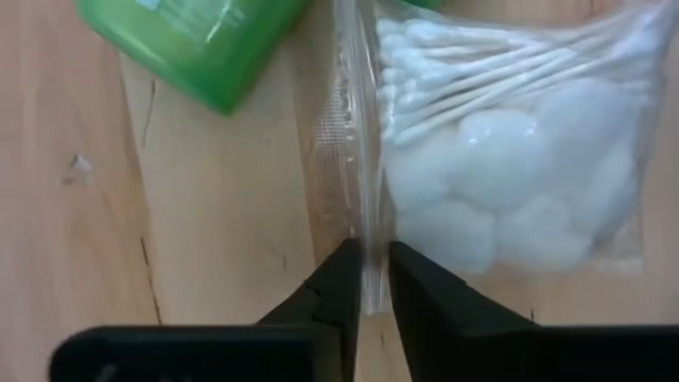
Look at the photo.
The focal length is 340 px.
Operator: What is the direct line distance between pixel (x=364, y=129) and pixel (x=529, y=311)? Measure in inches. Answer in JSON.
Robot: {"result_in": 3.2}
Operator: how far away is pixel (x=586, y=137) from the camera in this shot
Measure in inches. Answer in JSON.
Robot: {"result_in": 3.7}
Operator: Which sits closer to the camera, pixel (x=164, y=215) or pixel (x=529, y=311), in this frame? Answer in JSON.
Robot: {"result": "pixel (x=164, y=215)"}
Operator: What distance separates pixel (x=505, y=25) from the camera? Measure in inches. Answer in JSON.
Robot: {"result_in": 3.7}
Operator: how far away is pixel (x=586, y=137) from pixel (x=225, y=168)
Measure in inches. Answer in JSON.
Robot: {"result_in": 3.9}
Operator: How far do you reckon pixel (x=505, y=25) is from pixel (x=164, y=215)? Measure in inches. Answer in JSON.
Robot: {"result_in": 4.2}
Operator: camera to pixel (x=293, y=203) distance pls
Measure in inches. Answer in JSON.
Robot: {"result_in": 3.9}
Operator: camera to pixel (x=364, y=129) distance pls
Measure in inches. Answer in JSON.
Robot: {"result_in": 3.7}
